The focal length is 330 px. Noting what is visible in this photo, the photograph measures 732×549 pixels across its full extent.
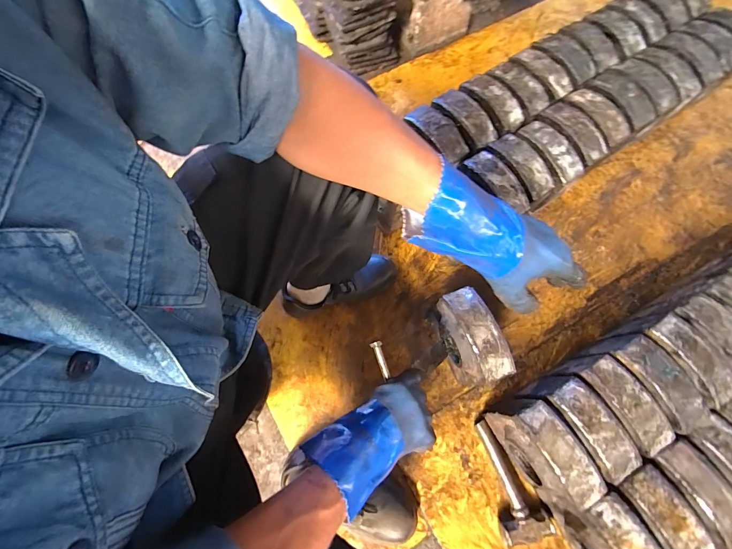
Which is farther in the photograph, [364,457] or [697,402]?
[697,402]

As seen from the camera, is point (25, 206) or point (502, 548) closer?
point (25, 206)

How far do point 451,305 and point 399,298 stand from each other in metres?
0.21

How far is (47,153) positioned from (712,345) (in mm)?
920

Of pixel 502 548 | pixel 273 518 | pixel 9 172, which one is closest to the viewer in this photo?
pixel 9 172

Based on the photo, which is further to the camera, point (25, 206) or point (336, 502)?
point (336, 502)

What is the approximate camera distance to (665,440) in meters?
0.55

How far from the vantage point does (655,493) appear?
0.52 m

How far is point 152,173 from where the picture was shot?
255 millimetres

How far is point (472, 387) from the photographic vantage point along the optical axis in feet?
2.48

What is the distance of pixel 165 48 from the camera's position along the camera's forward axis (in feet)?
0.70

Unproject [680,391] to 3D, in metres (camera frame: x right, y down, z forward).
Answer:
(0.540, 0.201, 0.561)

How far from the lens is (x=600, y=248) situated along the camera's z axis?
33.62 inches

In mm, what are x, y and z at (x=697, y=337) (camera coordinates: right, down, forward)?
(599, 114, 590)

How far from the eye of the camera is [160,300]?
0.23m

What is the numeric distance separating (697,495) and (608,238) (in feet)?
1.88

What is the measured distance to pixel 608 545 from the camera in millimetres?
506

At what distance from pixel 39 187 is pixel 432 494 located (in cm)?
78.9

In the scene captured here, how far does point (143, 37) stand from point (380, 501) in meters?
0.75

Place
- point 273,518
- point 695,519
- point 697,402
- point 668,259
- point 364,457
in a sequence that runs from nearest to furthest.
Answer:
point 273,518 < point 364,457 < point 695,519 < point 697,402 < point 668,259

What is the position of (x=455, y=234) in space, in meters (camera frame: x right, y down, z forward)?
(0.088, -0.039, 0.320)

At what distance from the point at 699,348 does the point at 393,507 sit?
2.087ft

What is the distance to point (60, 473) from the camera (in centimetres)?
19.9
